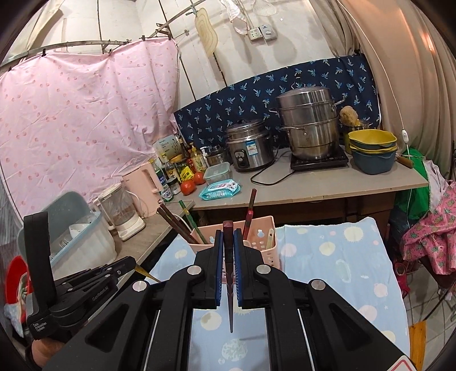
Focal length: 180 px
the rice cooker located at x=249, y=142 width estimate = 24 centimetres
